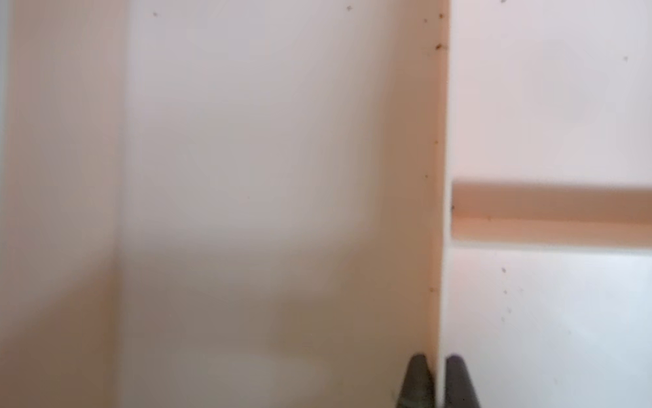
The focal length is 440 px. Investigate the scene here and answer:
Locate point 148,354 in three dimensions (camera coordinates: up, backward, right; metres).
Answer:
(-0.031, -0.121, -0.038)

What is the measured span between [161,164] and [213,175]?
1.3 cm

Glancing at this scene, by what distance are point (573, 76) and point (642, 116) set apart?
18mm

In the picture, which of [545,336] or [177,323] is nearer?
[545,336]

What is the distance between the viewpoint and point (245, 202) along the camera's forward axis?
0.11m

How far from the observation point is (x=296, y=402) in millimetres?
115

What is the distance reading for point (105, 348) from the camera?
0.392 feet

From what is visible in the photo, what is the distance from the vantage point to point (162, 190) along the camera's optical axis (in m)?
0.11

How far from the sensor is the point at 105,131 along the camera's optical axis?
0.11 metres

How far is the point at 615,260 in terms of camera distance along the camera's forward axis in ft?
0.30

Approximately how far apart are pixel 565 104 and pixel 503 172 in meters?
0.02

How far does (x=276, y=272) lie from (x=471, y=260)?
0.148ft

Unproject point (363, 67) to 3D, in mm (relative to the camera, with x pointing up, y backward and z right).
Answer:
(29, -97, 9)

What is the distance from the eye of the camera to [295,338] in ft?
0.37

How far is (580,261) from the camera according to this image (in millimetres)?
92

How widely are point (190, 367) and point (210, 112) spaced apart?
55mm

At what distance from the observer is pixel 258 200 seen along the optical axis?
0.356 feet

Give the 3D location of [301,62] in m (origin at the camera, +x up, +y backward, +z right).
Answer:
(0.030, -0.101, -0.005)

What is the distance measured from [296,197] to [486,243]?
1.76 inches

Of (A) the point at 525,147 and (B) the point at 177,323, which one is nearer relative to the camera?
(A) the point at 525,147
